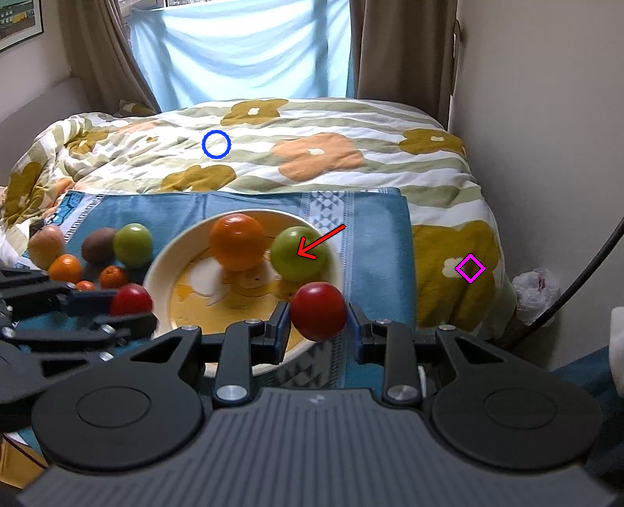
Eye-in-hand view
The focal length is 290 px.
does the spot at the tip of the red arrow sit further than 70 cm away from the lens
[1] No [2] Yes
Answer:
1
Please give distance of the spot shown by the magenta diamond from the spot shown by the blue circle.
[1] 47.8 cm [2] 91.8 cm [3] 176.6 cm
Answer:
2
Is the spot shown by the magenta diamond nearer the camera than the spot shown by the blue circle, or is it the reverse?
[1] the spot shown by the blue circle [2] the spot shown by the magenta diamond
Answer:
2
